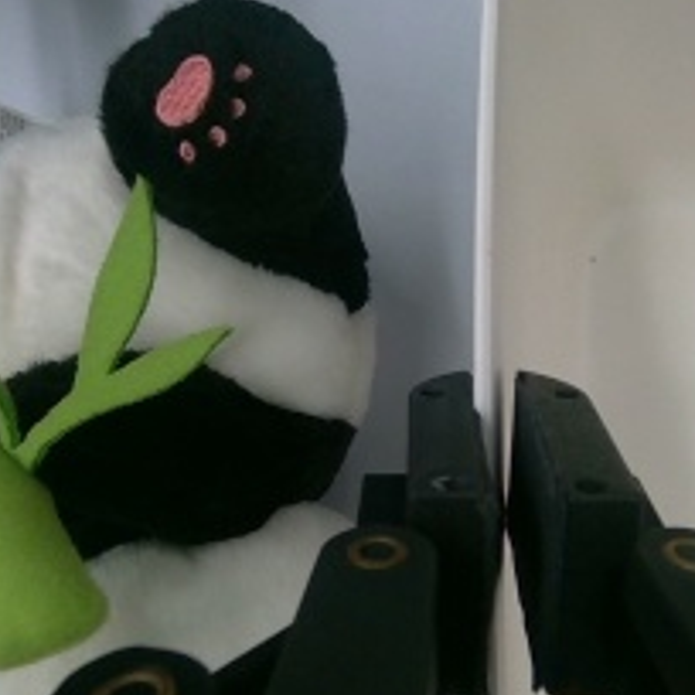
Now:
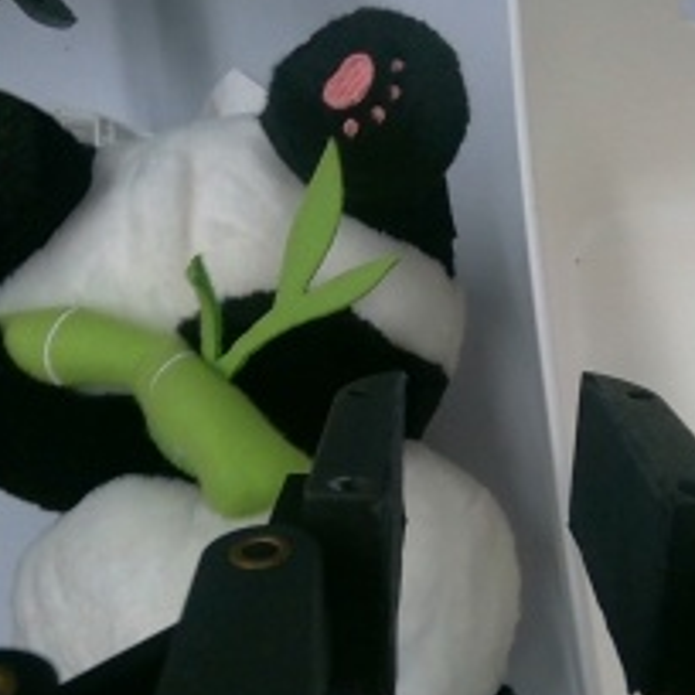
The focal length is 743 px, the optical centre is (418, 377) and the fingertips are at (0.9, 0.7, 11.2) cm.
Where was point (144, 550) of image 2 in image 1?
out of view
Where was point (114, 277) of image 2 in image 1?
out of view
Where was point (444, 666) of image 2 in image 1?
out of view
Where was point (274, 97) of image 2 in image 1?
[106, 106]
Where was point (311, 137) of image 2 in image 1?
[141, 163]
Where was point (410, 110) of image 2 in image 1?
[257, 131]
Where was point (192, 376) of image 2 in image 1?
out of view
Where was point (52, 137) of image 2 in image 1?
out of view
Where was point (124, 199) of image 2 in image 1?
out of view
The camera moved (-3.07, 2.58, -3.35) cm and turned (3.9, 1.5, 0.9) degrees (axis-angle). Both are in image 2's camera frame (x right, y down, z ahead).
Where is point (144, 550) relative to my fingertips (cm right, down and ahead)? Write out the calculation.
In image 1: out of view, so can't triangulate
Depth ≈ 16.1 cm
Right of the camera = (x − centre x) × depth / focal length = (144 − 418) × 16.1 / 743 = -5.9 cm
Down from the camera = (y − centre y) × depth / focal length = (550 − 377) × 16.1 / 743 = 3.7 cm
Offset = (right, down, depth) − fingertips = (-5.9, 3.7, 16.1) − (0.9, 0.7, 11.2) = (-6.8, 3.0, 4.9) cm
Between the fingers? no
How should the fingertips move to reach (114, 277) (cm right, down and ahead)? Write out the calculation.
In image 1: out of view, so can't triangulate
Depth ≈ 18.5 cm
Right of the camera = (x − centre x) × depth / focal length = (114 − 418) × 18.5 / 743 = -7.6 cm
Down from the camera = (y − centre y) × depth / focal length = (277 − 377) × 18.5 / 743 = -2.5 cm
Offset = (right, down, depth) − fingertips = (-7.6, -2.5, 18.5) − (0.9, 0.7, 11.2) = (-8.5, -3.2, 7.3) cm
Between the fingers? no
